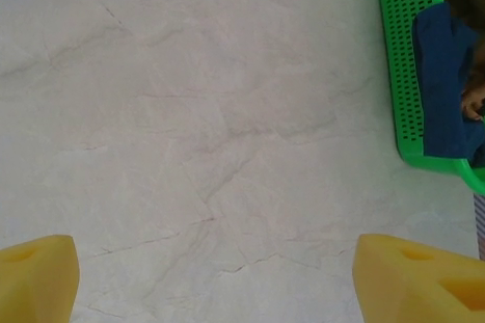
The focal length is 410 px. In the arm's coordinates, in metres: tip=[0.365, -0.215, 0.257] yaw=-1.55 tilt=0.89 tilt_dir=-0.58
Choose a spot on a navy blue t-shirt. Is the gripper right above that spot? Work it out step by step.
Navy blue t-shirt: at (442, 81)
Spot straight below the gripper: (20, 222)
Error right in the image ≈ 0.392 m
Error up in the image ≈ 0.139 m
Image right, in the arm's axes = (cos(yaw), sin(yaw)) = (cos(-1.55), sin(-1.55)) = (0.021, -1.000)
Image up, in the arm's axes = (-sin(yaw), cos(yaw)) = (1.000, 0.021)
Move = error right · image right + error up · image up = 0.392 · (0.021, -1.000) + 0.139 · (1.000, 0.021) = (0.147, -0.389) m
Goal = tip + move = (0.365, -0.215) + (0.147, -0.389) = (0.512, -0.604) m
Distance to move = √(0.147² + (-0.389)²) = 0.416 m
Lined up (within 0.02 m)? 0.416 ≥ 0.02, so no
